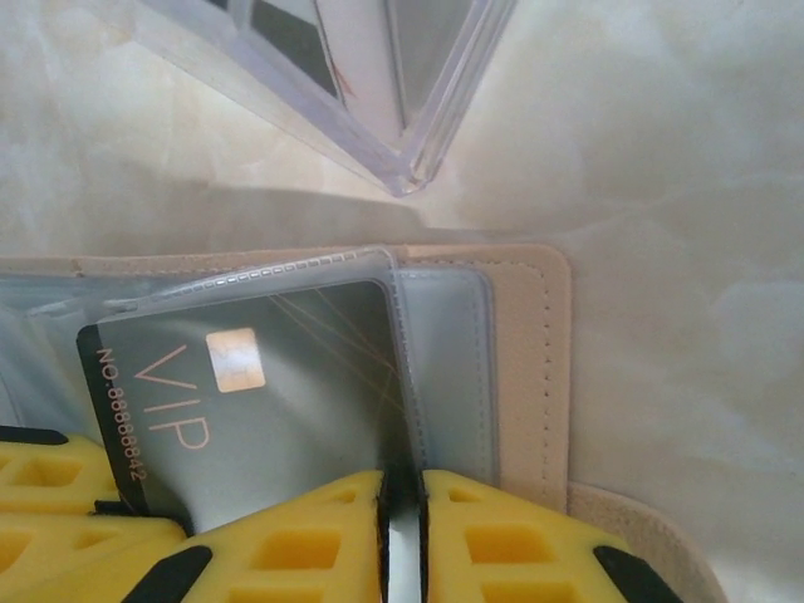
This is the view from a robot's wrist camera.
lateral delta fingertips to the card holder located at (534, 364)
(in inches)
0.8 inches to the right
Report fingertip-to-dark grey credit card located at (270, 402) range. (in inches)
1.2 inches
